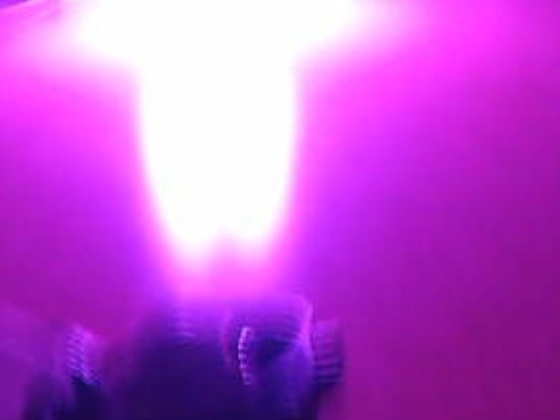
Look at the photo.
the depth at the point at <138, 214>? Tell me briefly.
The camera is 89.9cm from the point at <138, 214>.

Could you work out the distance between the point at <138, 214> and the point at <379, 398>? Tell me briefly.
Estimated: 37.5cm.

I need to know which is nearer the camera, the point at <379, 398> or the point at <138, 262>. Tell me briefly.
The closer one is the point at <379, 398>.

